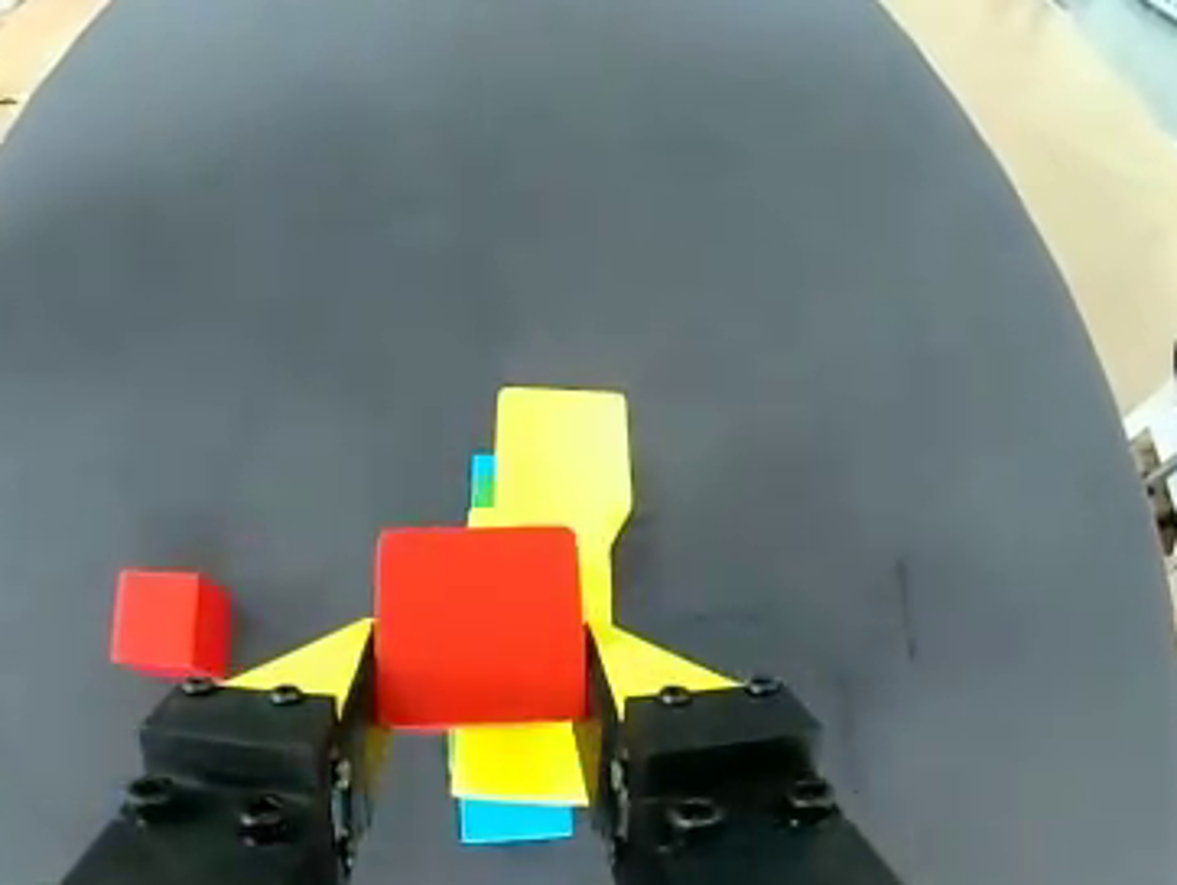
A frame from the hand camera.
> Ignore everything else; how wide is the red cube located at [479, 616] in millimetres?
30
